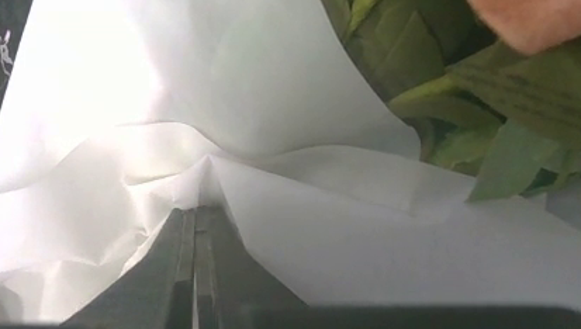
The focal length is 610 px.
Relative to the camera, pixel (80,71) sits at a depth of 15 centimeters.
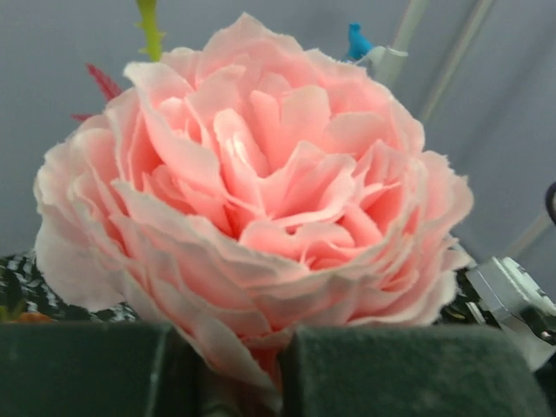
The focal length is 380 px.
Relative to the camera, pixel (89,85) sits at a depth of 58 centimeters.
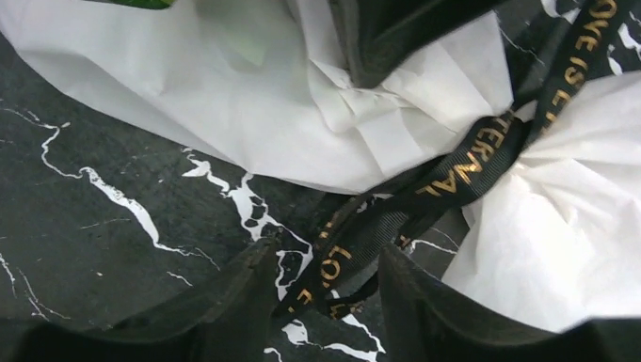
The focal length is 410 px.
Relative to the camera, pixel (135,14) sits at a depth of 12 centimeters.
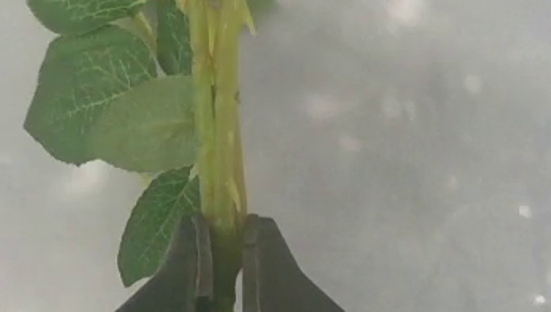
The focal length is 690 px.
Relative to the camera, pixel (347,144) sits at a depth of 26 centimeters.
